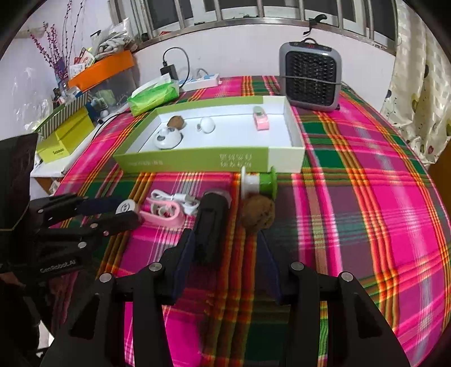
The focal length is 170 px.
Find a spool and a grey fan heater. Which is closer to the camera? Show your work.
Spool: at (263, 184), depth ≈ 14.9 cm
Grey fan heater: at (310, 66), depth ≈ 21.4 cm
Comparison: 14.9 < 21.4
Answer: spool
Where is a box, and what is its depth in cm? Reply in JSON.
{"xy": [240, 153], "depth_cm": 17.2}
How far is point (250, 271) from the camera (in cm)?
12.5
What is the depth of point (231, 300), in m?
0.11
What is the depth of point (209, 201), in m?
0.15
